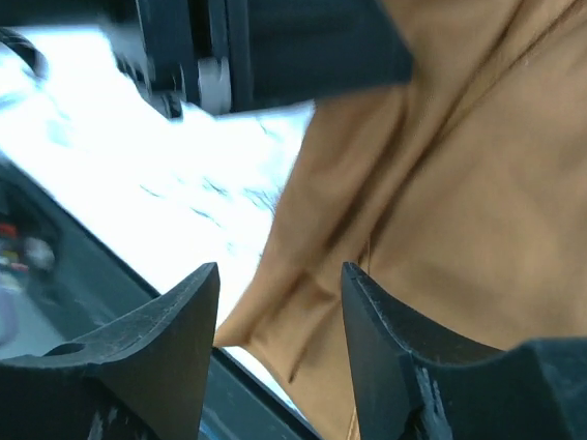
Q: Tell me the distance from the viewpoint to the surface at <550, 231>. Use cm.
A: ~15.7 cm
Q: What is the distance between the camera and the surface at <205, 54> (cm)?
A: ~10.9 cm
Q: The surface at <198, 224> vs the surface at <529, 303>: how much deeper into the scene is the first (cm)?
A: ~9.6 cm
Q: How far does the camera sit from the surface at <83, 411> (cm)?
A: ~5.6 cm
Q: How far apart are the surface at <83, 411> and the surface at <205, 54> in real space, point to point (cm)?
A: ~8.9 cm
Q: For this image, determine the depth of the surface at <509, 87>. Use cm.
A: ~15.5 cm
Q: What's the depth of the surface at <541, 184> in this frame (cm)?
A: ~15.6 cm
